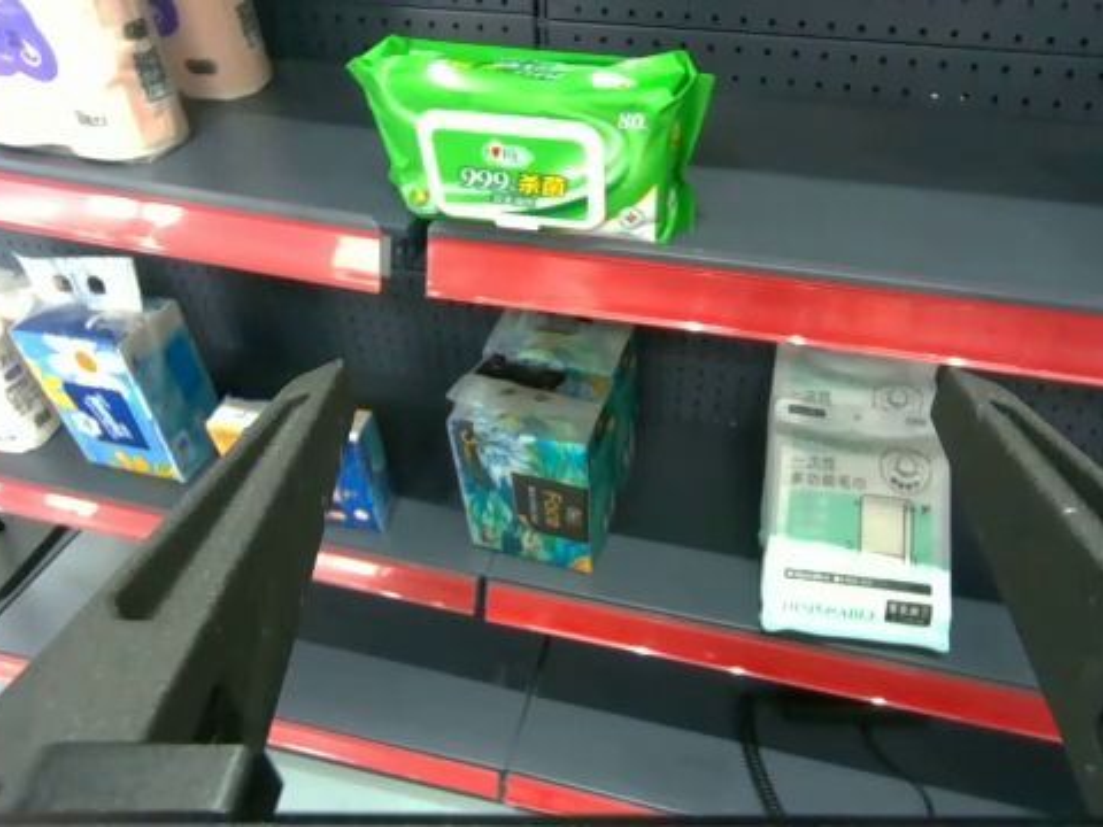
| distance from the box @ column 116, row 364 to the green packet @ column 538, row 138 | 523 mm |
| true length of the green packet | 187 mm |
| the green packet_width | 102 mm |
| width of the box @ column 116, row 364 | 154 mm |
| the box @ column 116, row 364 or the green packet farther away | The box |
